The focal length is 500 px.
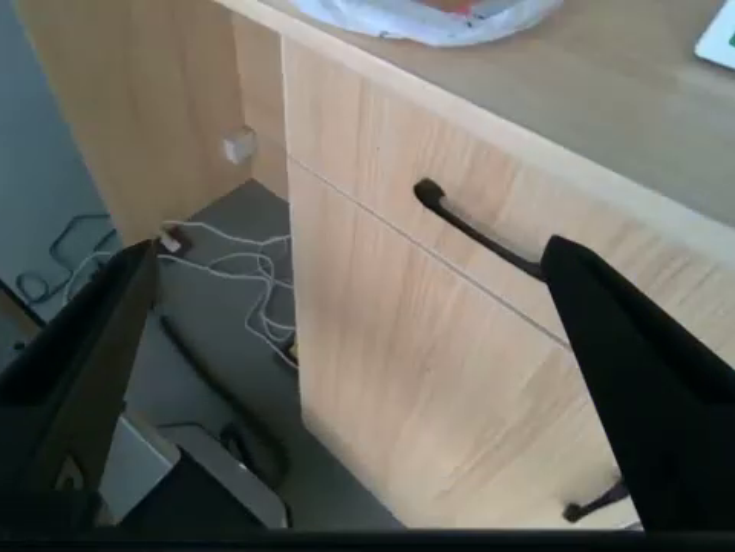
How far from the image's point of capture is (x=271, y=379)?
1.168 meters

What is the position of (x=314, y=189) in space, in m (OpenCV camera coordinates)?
(-0.054, -0.086, 0.500)

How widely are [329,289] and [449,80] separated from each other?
34.7cm

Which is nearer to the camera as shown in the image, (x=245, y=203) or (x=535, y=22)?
(x=535, y=22)

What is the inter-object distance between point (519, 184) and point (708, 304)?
0.123 m

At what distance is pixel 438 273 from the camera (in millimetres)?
455

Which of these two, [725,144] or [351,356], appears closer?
[725,144]

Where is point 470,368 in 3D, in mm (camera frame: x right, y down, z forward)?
(102, 94, 520)

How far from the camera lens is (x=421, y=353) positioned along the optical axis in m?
0.570

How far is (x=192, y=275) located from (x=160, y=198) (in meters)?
0.271

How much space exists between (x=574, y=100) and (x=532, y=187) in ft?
0.190

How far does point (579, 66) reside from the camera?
1.122 ft

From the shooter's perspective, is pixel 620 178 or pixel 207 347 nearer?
pixel 620 178

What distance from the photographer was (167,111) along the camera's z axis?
1.250 metres

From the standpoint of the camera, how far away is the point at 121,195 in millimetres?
1301

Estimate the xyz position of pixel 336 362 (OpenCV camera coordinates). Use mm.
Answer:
(-50, 134, 777)

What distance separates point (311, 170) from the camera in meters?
0.484

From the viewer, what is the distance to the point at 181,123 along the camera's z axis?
4.277ft

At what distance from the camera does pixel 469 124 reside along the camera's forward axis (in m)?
0.323

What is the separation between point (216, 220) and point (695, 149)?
1.263 metres

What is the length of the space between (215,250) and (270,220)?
6.87 inches

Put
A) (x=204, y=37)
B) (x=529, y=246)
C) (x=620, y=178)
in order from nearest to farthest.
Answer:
(x=620, y=178) < (x=529, y=246) < (x=204, y=37)

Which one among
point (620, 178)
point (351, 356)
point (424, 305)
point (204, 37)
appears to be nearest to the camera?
point (620, 178)
